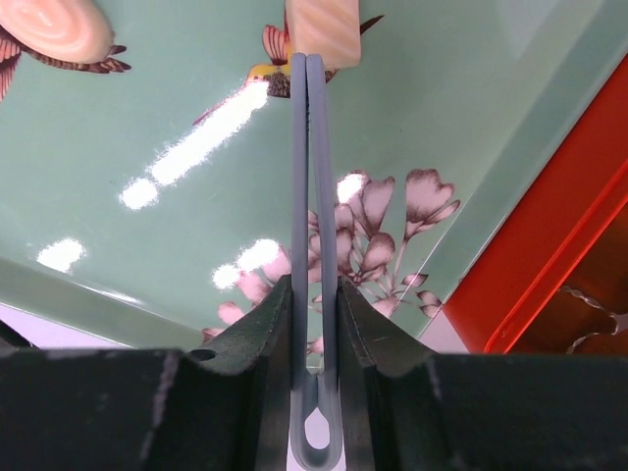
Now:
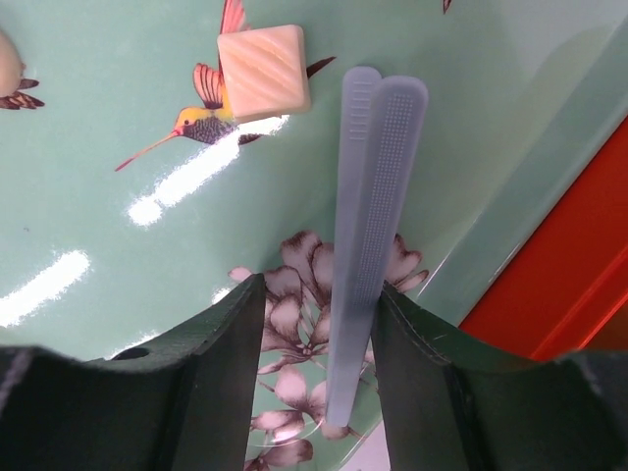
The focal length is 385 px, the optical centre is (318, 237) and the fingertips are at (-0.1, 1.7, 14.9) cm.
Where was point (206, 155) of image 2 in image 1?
[273, 107]
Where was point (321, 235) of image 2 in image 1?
[370, 174]
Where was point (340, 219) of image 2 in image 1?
[386, 158]
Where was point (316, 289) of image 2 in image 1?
[366, 222]
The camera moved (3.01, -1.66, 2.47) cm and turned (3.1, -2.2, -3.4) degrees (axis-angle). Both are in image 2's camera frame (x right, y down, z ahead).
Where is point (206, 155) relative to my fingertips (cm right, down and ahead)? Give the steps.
Same point in image 1: (273, 107)
Lens distortion: small
Without the rotation = (273, 107) rotated by (-3.1, 2.2, 3.4) degrees = (296, 128)
Shift in x = 296 - 206 = 90 px
Pixels from centre = 296 - 318 = -22 px
Depth = (focal length * move right - pixels from centre * move ahead) / shift = (385 * 3.01 - (-22) * 2.47) / 90 = (1158.85 - (-54.34)) / 90 = 1213.19 / 90 = 13.5 cm
Right of the camera = (x - centre x) * depth / focal length = (206 - 318) * 13.5 / 385 = -3.9 cm
Down from the camera = (y - centre y) * depth / focal length = (155 - 237) * 13.5 / 385 = -2.9 cm
From the fingertips = (right, down, depth) - fingertips = (-3.9, -2.9, 13.5) - (-0.1, 1.7, 14.9) = (-3.8, -4.6, -1.4) cm
Between the fingers? no
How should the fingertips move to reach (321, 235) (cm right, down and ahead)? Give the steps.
Same point in image 1: (370, 174)
Lens distortion: small
Without the rotation = (370, 174) rotated by (-3.1, 2.2, 3.4) degrees = (388, 199)
Shift in x = 388 - 321 = 67 px
Pixels from centre = 388 - 318 = 70 px
Depth = (focal length * move right - pixels from centre * move ahead) / shift = (385 * 3.01 - 70 * 2.47) / 67 = (1158.85 - 172.9) / 67 = 985.95 / 67 = 14.7 cm
Right of the camera = (x - centre x) * depth / focal length = (321 - 318) * 14.7 / 385 = 0.1 cm
Down from the camera = (y - centre y) * depth / focal length = (235 - 237) * 14.7 / 385 = -0.1 cm
From the fingertips = (right, down, depth) - fingertips = (0.1, -0.1, 14.7) - (-0.1, 1.7, 14.9) = (0.2, -1.8, -0.2) cm
Between the fingers? maybe
